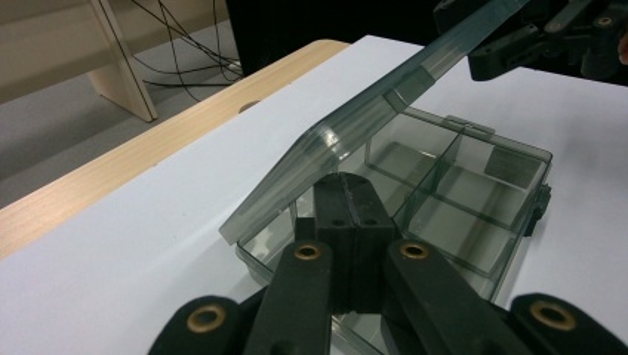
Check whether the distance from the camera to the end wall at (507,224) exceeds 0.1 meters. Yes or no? Yes
